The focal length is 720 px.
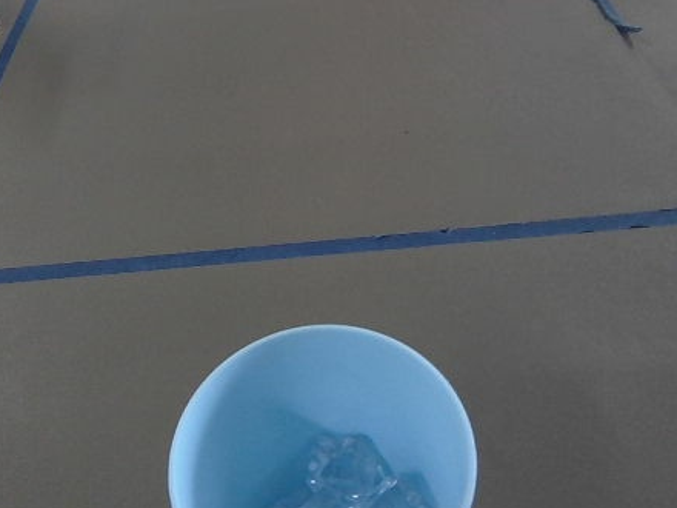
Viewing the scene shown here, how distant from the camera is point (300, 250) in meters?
0.342

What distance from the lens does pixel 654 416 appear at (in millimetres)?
273

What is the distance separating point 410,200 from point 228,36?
0.201m

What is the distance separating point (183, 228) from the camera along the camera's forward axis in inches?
14.07

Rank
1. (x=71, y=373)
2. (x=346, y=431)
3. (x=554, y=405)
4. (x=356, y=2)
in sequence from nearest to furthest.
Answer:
(x=346, y=431) → (x=554, y=405) → (x=71, y=373) → (x=356, y=2)

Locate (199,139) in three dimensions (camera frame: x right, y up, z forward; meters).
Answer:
(-0.079, 0.065, 0.405)

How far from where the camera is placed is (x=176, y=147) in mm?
402

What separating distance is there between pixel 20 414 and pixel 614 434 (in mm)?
234

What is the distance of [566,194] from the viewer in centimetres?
35.6

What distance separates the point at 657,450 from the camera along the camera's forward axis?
0.866ft

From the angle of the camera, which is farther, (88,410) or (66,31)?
(66,31)

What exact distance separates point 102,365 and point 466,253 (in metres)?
0.171

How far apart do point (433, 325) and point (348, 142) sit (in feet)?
0.431

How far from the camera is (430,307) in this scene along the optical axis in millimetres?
314

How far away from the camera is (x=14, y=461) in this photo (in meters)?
0.276

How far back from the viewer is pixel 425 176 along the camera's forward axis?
372 millimetres

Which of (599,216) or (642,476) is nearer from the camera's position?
(642,476)

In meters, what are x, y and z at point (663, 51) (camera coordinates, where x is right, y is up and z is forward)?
(0.193, 0.120, 0.432)

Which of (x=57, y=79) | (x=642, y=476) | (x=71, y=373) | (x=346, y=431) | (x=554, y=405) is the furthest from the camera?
(x=57, y=79)

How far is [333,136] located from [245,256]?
9.7cm

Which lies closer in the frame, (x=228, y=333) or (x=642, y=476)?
(x=642, y=476)

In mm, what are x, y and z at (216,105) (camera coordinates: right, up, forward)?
(-73, 89, 426)

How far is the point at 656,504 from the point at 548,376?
5.9 centimetres
